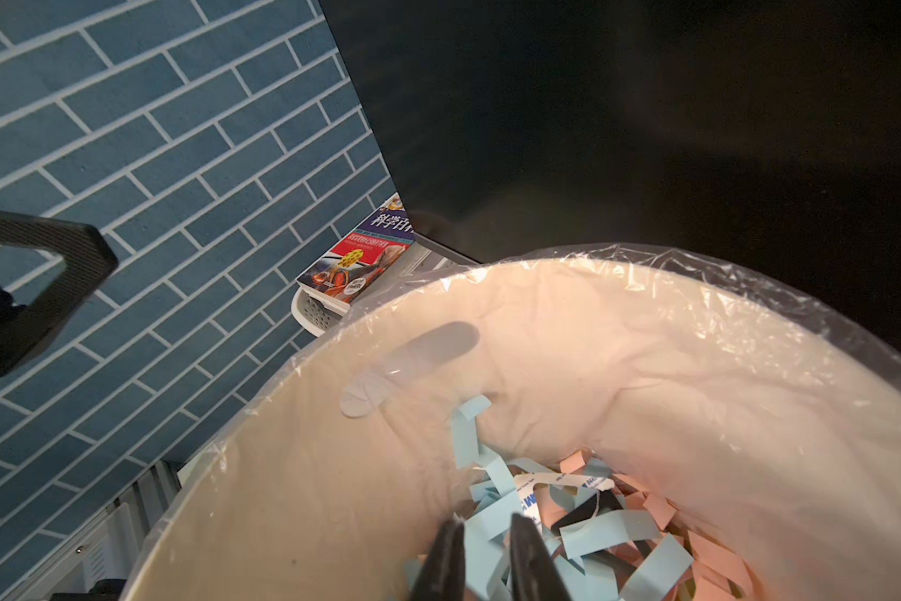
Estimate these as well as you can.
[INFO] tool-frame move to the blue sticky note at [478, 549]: 0.0 in to the right / 6.9 in down / 4.4 in forward
